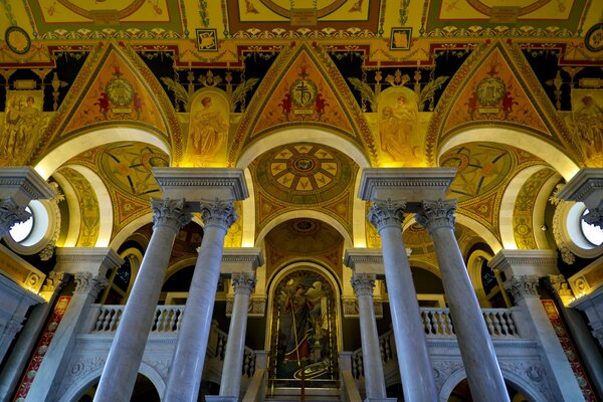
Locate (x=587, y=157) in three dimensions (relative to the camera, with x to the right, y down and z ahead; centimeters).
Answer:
(543, -83, 704)

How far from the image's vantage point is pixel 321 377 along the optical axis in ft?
39.3

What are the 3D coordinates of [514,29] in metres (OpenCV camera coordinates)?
(4.12, -3.32, 7.18)

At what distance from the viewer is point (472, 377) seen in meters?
4.88

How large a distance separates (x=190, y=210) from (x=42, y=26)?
4695mm

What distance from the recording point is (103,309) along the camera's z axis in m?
9.79

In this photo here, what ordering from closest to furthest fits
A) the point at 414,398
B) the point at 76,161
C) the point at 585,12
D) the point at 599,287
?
the point at 414,398 < the point at 585,12 < the point at 599,287 < the point at 76,161

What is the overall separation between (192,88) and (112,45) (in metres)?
1.76

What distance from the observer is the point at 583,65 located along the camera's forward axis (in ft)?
24.0

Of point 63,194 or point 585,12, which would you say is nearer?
point 585,12

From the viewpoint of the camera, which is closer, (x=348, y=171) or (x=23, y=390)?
(x=23, y=390)

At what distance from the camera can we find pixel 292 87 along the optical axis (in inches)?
307

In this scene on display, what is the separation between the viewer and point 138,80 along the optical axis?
760 centimetres

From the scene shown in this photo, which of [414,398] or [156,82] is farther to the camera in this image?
[156,82]

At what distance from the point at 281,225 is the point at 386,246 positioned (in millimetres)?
8233

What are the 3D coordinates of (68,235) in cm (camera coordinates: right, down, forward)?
(-658, 98, 1048)

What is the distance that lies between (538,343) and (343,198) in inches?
245

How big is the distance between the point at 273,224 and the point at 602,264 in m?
8.35

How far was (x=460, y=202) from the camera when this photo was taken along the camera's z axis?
11039 mm

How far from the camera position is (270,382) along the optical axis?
11797 millimetres

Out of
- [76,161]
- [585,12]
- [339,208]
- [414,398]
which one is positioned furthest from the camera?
[339,208]

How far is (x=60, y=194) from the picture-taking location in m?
10.5

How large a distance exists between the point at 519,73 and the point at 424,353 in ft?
18.9
